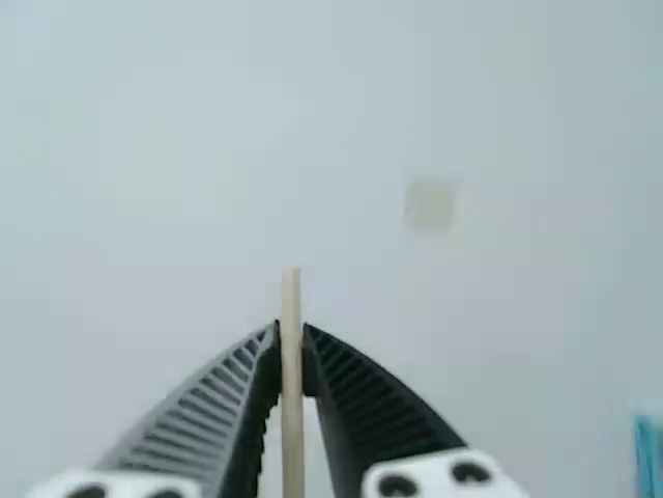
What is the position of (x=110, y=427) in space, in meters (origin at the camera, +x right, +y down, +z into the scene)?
(-0.203, 0.174, 0.452)

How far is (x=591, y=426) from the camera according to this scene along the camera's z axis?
1.697 ft

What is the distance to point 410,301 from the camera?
470mm

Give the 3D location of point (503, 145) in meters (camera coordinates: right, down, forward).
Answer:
(0.177, -0.097, 0.460)

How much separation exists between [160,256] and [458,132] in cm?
30.2

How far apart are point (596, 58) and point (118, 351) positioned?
1.746ft

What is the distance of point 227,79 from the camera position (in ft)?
1.338

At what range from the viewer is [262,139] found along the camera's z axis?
1.390ft

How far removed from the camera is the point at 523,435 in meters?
0.507

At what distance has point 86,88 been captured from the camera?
0.388m

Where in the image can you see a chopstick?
(291,363)

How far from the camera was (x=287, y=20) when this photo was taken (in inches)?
15.97

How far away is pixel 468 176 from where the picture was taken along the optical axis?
0.460 m

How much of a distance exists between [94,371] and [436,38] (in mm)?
440

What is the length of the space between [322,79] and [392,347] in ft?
0.870
